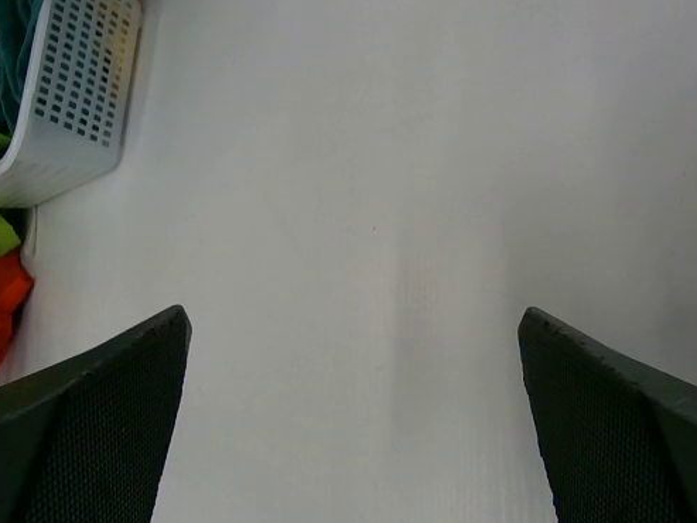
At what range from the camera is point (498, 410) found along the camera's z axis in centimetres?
24.6

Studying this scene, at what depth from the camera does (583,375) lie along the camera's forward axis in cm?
10.4

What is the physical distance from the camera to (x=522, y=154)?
0.919ft

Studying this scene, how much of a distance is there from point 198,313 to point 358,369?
18.5cm

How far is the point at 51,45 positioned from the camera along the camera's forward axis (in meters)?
0.56

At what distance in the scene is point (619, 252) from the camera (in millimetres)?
231

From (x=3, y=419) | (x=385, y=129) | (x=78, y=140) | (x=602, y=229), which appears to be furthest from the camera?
(x=78, y=140)

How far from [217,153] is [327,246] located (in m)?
0.20

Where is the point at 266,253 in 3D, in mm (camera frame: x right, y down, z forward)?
(-60, -5, 405)

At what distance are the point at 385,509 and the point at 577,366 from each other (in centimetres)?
19.6

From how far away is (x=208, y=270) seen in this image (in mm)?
454

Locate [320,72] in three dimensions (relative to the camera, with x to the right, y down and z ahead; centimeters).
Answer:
(-2.2, -14.3, 43.0)

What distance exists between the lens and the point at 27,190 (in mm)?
654

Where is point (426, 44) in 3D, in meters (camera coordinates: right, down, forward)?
(0.049, -0.137, 0.358)

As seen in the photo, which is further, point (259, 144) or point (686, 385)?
point (259, 144)

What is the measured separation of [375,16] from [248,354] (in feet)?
0.84

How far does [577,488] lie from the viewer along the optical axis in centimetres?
10.5

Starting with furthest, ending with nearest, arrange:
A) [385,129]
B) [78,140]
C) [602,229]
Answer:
[78,140], [385,129], [602,229]

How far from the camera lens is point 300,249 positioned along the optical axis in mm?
380

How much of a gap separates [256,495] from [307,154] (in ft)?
0.78

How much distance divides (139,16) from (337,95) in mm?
397

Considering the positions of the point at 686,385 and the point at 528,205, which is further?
the point at 528,205

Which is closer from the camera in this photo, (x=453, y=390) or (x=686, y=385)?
(x=686, y=385)
